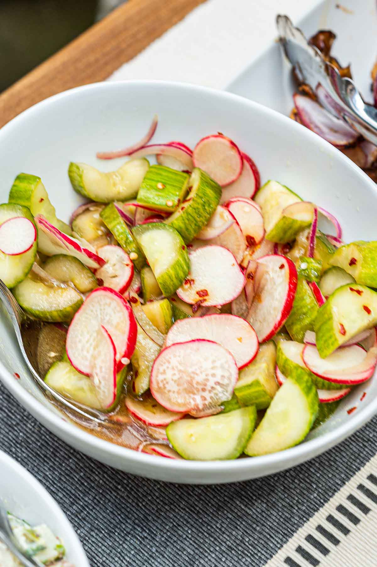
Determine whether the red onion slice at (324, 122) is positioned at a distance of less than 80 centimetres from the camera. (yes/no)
Yes
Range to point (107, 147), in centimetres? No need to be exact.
Roughly 38 centimetres
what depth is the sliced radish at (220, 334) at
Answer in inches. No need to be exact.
Roughly 13 inches
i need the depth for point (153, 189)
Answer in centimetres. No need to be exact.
Roughly 36 centimetres
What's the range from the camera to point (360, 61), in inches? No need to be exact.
Roughly 19 inches
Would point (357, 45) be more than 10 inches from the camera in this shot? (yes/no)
Yes
